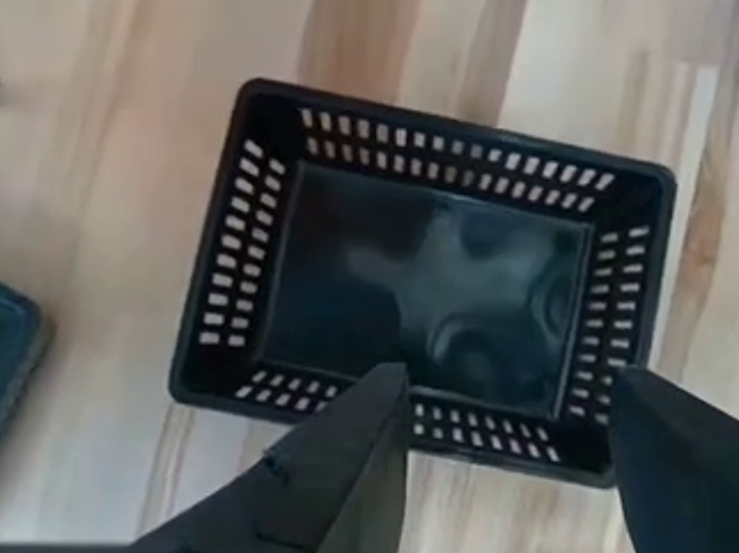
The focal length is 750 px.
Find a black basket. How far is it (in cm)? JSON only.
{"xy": [437, 244], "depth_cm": 31.0}
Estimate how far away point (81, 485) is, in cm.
29.7
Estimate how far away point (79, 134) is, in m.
0.307
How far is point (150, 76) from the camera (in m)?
0.311
